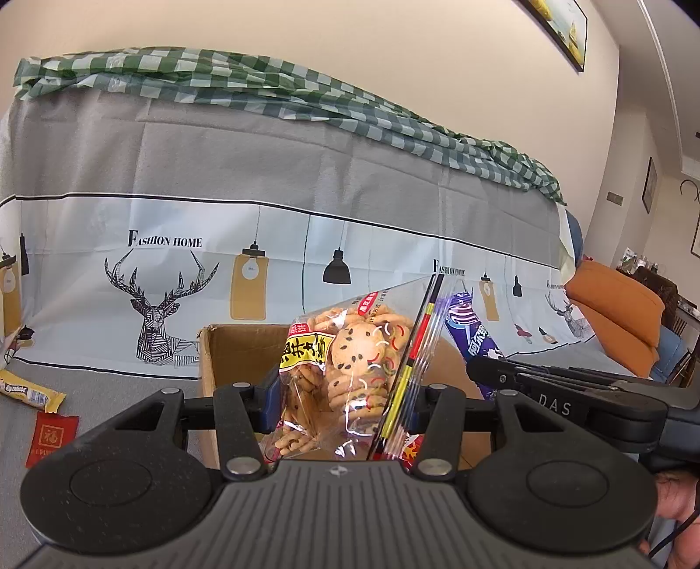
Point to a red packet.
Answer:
(51,437)

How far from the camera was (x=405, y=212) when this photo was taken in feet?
2.192

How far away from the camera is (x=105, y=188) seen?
0.391 m

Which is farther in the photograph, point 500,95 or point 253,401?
point 500,95

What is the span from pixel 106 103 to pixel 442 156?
69.9 centimetres

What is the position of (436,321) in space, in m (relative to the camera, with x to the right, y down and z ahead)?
(0.038, 0.011, 0.127)

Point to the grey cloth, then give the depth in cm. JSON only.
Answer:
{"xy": [110, 389], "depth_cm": 30.9}

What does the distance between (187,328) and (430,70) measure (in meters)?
0.885

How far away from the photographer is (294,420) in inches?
4.62

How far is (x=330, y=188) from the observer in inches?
22.74

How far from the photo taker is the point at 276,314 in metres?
0.545

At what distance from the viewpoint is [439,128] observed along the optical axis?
2.338ft

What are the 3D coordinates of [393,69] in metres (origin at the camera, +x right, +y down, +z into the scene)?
(0.139, -0.585, 0.701)

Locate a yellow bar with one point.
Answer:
(30,391)

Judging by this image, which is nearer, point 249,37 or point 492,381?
point 492,381

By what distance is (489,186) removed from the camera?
31.41 inches

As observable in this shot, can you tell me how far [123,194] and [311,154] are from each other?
1.089ft

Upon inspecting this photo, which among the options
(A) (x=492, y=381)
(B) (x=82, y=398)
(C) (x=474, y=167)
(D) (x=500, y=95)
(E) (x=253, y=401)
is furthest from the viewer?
(D) (x=500, y=95)

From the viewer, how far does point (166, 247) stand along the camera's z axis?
44.2cm

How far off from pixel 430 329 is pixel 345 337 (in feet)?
0.109
